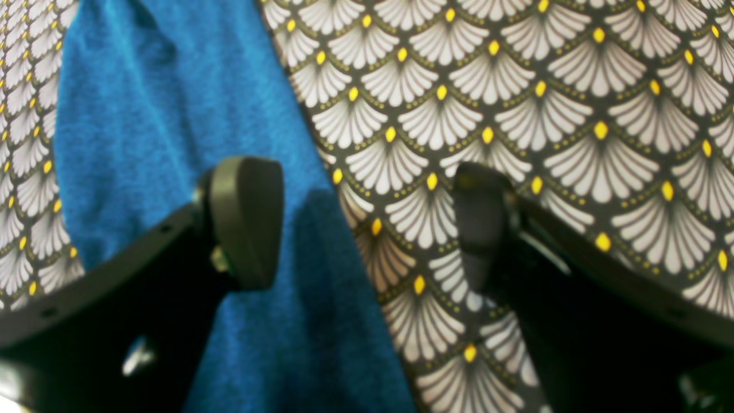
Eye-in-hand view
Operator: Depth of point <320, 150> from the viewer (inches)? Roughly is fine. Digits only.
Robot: 5
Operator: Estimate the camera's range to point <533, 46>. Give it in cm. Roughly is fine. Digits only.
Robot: 13
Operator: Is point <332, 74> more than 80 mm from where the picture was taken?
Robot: Yes
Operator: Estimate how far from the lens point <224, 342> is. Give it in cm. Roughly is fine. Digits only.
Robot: 12
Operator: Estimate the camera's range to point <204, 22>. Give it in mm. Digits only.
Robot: 167
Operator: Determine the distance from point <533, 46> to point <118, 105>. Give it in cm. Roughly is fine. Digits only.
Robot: 20
